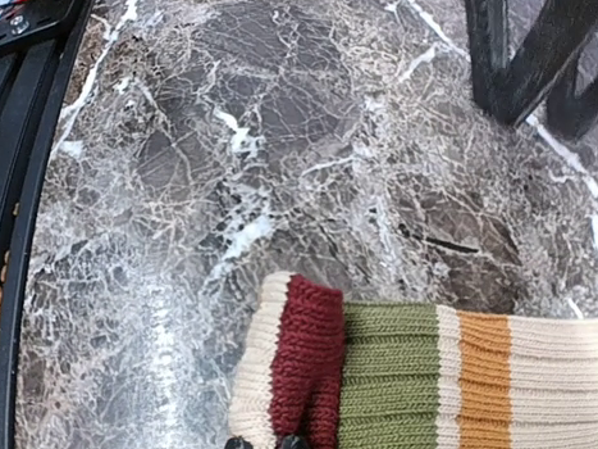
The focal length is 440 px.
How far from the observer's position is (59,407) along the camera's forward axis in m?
0.110

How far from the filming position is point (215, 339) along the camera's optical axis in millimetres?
120

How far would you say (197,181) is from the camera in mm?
152

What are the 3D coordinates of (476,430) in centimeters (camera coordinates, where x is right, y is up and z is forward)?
(4.5, -5.0, 9.4)

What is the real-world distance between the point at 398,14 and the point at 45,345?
0.708ft

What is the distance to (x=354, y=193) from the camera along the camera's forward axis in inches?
5.72

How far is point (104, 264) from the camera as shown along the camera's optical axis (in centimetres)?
13.6

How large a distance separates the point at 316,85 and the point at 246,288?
0.093 meters

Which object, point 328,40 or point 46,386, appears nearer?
point 46,386

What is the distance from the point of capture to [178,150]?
0.162 m

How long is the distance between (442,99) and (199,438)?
0.151 metres

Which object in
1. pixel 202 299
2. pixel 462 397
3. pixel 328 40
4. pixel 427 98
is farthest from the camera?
pixel 328 40

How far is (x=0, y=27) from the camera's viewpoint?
229mm

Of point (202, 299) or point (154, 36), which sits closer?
point (202, 299)

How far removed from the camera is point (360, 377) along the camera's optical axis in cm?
10.4

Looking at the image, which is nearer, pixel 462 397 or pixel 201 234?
pixel 462 397

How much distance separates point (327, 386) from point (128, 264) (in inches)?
3.01

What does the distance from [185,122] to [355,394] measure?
12.3 centimetres

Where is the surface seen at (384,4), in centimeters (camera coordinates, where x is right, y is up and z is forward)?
(4.7, 11.7, 21.2)

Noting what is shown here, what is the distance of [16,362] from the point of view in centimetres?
11.7

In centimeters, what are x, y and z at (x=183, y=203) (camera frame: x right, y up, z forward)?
(-4.0, 0.7, 14.8)

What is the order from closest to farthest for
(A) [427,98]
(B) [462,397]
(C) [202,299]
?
1. (B) [462,397]
2. (C) [202,299]
3. (A) [427,98]

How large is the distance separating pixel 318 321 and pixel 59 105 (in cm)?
16.9
